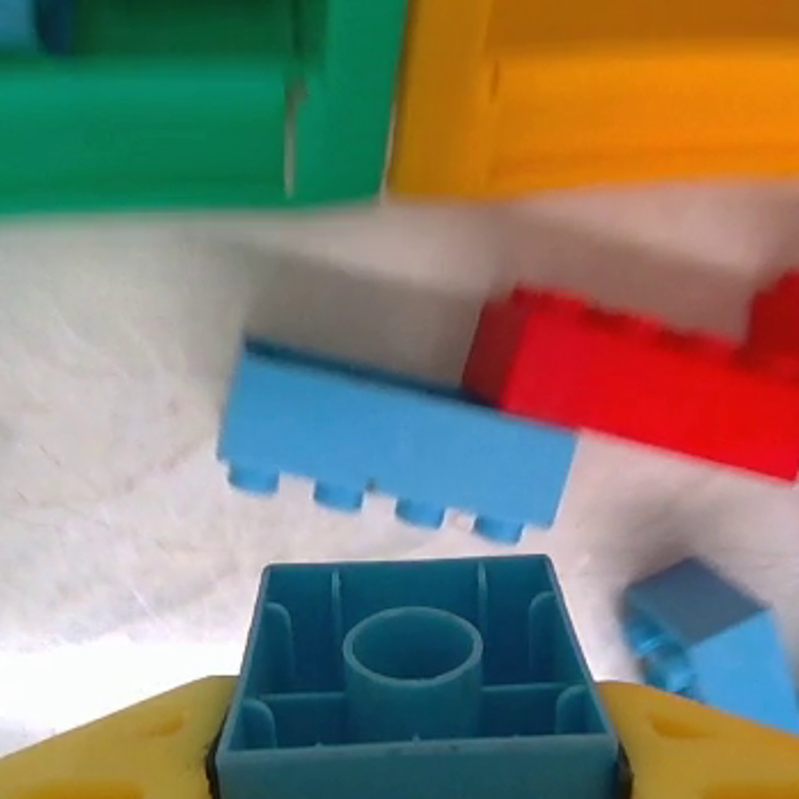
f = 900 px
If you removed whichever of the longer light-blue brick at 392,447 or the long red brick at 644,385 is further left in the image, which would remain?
the long red brick
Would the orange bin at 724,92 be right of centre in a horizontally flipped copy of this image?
no
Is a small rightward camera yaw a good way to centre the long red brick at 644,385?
yes
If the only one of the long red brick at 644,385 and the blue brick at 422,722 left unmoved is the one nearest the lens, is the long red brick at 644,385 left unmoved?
no
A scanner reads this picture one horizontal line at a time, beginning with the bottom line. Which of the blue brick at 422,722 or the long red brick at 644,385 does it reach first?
the blue brick
